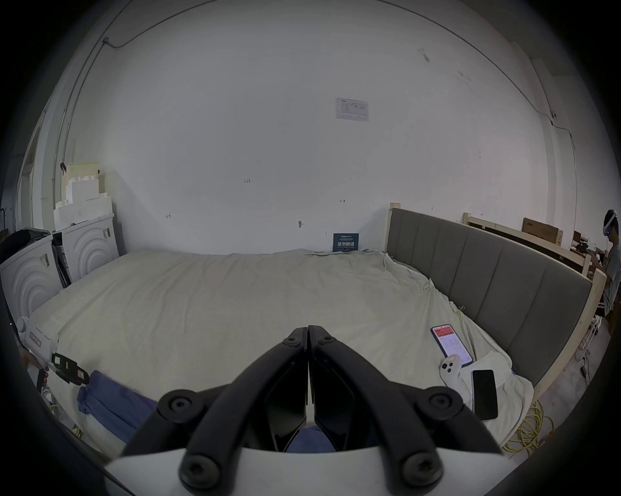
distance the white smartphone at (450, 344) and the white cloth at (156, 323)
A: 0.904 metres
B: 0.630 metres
A
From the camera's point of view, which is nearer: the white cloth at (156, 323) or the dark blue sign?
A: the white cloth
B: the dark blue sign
A
